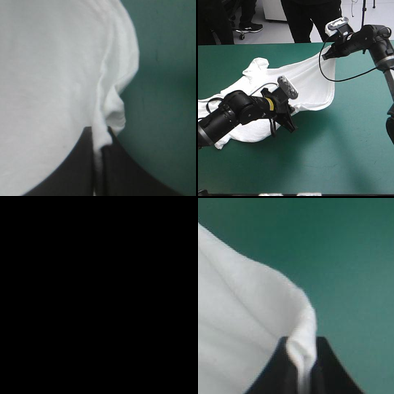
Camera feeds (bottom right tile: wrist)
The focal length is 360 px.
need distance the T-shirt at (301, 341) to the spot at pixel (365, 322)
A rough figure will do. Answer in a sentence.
The real-world distance between the T-shirt at (301, 341) and the spot at pixel (365, 322) is approximately 24 centimeters.
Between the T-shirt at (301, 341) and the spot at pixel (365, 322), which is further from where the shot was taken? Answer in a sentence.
Of the spot at pixel (365, 322) and the T-shirt at (301, 341), the more distant from the viewpoint is the spot at pixel (365, 322).
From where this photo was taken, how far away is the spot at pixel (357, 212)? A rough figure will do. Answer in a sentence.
The z-distance from the camera to the spot at pixel (357, 212) is 37 centimeters.
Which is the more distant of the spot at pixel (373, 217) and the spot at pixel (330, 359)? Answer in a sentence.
For the spot at pixel (373, 217) versus the spot at pixel (330, 359), the deeper object is the spot at pixel (373, 217).
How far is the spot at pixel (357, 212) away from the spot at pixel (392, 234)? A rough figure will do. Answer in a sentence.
The Euclidean distance from the spot at pixel (357, 212) to the spot at pixel (392, 234) measures 4 centimeters.
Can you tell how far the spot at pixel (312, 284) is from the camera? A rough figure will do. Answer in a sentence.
The distance from the camera to the spot at pixel (312, 284) comes out to 35 centimeters.
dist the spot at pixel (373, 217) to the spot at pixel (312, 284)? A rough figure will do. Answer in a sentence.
Taking depth into account, the spot at pixel (373, 217) and the spot at pixel (312, 284) are 10 centimeters apart.
